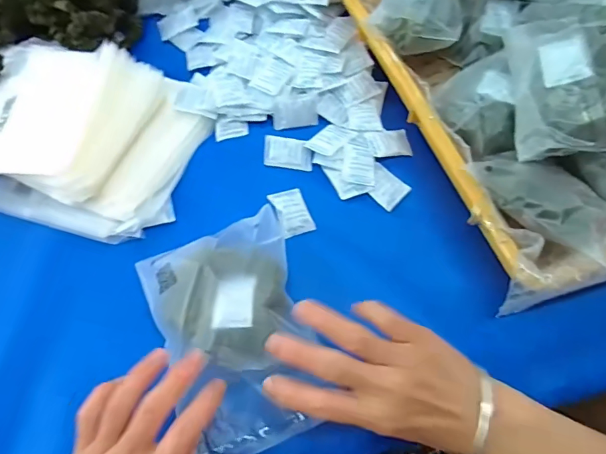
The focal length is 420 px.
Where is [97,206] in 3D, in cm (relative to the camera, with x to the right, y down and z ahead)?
(-19.2, -2.0, 39.7)

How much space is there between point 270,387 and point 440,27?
34.1cm

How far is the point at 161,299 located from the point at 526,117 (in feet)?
1.119

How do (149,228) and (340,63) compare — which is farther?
(340,63)

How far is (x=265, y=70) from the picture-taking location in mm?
444

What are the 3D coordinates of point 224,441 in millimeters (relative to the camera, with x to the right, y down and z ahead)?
(-57, 157, 314)

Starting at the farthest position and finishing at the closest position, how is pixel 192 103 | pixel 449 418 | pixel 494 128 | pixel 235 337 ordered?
pixel 192 103 > pixel 494 128 > pixel 235 337 > pixel 449 418

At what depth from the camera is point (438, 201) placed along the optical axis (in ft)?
1.317

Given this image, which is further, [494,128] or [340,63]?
[340,63]

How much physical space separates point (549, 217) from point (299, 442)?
0.854 feet

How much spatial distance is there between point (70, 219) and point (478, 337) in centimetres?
38.7

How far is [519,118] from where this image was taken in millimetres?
361

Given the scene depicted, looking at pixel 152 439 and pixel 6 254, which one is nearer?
pixel 152 439

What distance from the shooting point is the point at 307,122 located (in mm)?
438

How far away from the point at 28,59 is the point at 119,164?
17.3 centimetres

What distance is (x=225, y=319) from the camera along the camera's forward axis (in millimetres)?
322

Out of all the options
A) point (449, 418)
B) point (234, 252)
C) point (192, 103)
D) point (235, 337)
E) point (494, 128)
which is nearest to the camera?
point (449, 418)

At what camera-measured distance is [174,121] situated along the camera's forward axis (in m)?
0.432

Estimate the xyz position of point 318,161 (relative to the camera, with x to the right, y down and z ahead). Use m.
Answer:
(0.015, -0.066, 0.420)

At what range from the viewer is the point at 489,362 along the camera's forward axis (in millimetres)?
356

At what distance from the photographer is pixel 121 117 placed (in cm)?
40.1

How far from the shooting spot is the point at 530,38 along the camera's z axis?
0.372 metres

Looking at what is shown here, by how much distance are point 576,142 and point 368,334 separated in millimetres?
233
